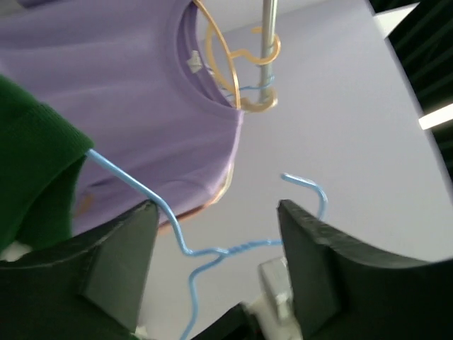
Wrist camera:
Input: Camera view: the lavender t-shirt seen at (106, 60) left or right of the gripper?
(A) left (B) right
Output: A
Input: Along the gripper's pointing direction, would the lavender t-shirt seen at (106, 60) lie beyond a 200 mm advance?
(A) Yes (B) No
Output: A
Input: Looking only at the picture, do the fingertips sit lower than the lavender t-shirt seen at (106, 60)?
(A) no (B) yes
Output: B
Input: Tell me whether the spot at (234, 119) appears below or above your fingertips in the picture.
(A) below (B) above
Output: B
